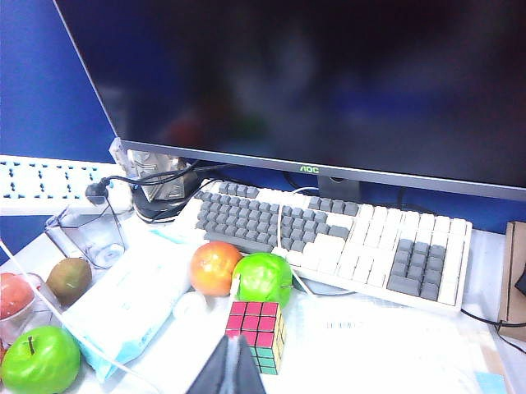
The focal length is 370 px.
If the photo were cut along a vertical line running between the green apple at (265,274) and the monitor, which piece would hold the green apple, the left or right one?
Answer:
left
Trimming the image upward from its lower edge, which of the monitor or the green apple is the last to be trimmed off?
Answer:
the monitor
Fill the blank with right or left so the sentence is correct for the camera view: 'The gripper is not to the ___ of the monitor.'
Answer:
right
